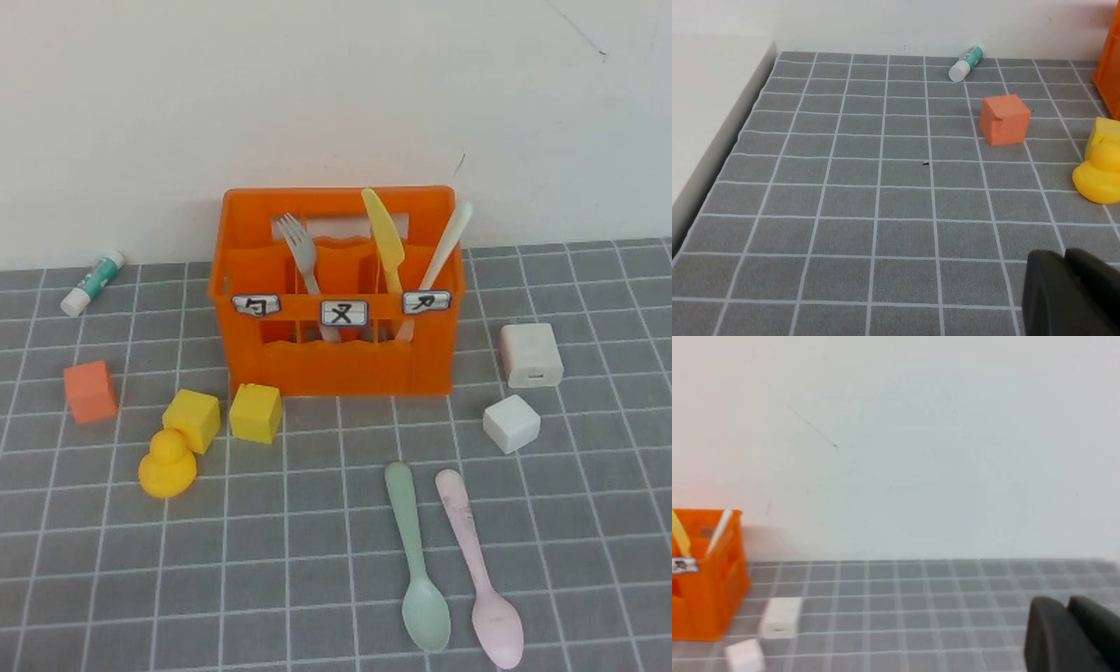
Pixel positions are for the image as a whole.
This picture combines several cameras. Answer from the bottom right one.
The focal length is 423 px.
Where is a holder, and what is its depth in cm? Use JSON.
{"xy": [707, 575], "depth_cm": 49.7}
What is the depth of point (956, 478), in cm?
66.3
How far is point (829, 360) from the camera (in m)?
0.578
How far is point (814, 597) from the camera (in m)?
0.625
